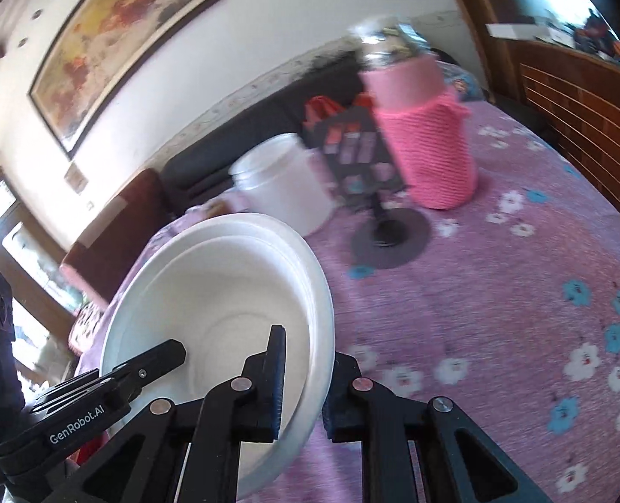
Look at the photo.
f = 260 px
The spot at (419, 304) appears at a camera distance of 18.2 cm.
Between the spot at (149, 87) and the spot at (364, 190), the greater distance from the camera belongs to the spot at (149, 87).
In camera coordinates, the spot at (469, 383) has a depth of 12.6 cm.
The range from the camera to the spot at (232, 354) is 14.3 cm.
The distance from the camera to the spot at (269, 314) is 14.2 cm.
The segment joining the spot at (419, 304) and the spot at (232, 354) has a length of 13.6 cm.
The camera sees the spot at (428, 220) at a depth of 23.8 cm.
